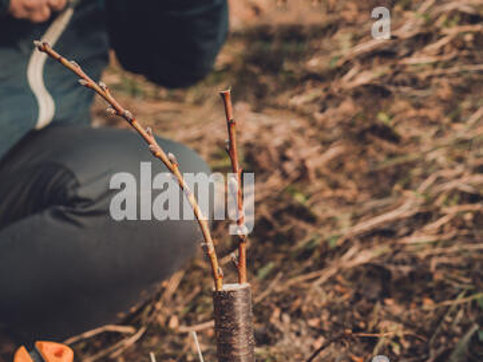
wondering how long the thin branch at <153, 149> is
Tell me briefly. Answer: 218 mm.
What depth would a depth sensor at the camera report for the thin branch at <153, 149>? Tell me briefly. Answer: Depth: 594 mm.
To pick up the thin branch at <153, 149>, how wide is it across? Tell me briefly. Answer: Maybe 7 mm.
